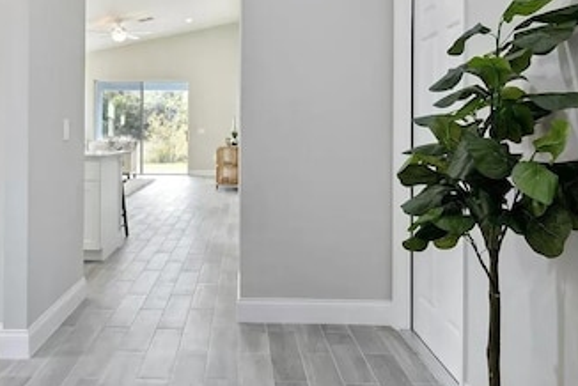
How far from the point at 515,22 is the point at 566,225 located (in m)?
0.78

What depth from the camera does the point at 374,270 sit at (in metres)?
3.31

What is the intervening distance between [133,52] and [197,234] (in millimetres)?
8069

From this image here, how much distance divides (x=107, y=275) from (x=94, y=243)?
0.49 m

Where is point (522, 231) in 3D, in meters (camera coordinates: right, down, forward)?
(0.58, 0.09, 1.46)

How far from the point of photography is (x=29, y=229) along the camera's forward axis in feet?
8.39

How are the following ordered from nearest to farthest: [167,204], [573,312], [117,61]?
[573,312]
[167,204]
[117,61]

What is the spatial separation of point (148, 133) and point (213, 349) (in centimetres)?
1026

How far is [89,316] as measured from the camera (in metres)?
3.19

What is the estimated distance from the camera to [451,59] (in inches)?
103

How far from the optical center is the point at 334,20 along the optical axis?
10.3ft

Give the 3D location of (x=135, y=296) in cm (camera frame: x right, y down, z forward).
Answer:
(-107, 71, 360)

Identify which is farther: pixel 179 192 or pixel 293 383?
pixel 179 192

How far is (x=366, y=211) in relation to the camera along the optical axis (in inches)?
129

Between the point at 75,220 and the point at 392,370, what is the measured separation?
2.05 meters

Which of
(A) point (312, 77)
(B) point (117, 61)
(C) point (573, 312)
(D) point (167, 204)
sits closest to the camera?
(C) point (573, 312)

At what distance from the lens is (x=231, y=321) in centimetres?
325

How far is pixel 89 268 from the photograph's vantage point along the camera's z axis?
4.28 metres

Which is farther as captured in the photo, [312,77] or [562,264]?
[312,77]

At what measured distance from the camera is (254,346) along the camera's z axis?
292 centimetres

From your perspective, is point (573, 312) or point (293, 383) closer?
point (573, 312)

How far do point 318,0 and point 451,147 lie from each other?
74.2 inches

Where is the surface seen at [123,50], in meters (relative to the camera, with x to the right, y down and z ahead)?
(-4.10, -3.52, 12.19)
